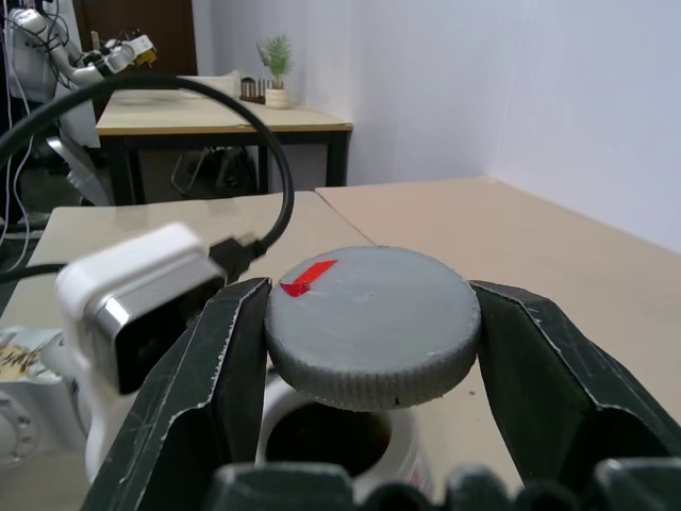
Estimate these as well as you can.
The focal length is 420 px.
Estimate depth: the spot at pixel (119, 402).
Approx. 134 mm.
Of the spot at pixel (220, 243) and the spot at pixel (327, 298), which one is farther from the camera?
The spot at pixel (220, 243).
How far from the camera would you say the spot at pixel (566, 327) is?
Approx. 71 mm.
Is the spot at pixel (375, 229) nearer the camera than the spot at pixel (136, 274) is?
No.
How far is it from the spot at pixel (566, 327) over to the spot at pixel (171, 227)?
Approx. 115 mm.
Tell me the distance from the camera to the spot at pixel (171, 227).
Approx. 136 mm.
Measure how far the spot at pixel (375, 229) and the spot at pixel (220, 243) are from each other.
Approx. 433 mm.
